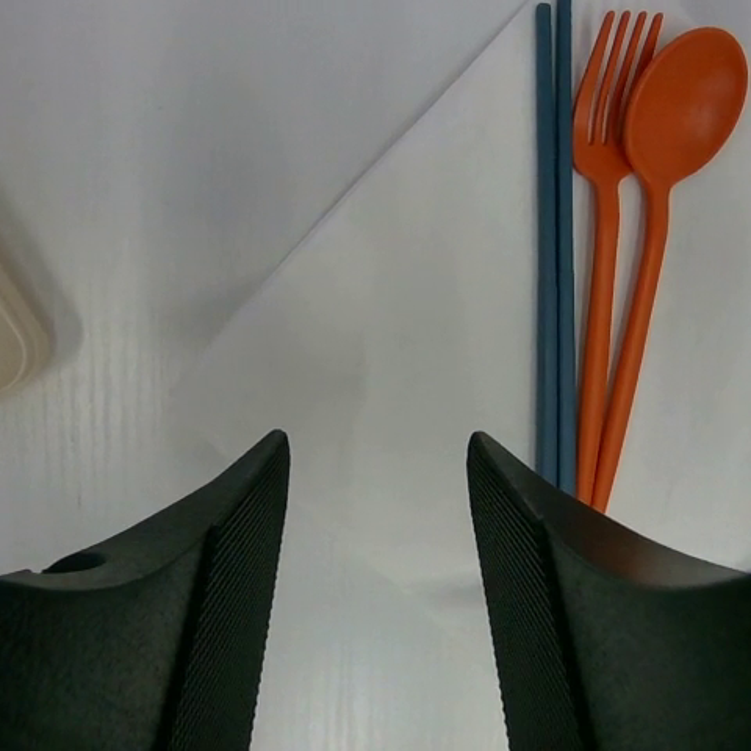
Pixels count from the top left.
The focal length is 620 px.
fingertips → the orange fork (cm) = 12
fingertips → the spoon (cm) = 14
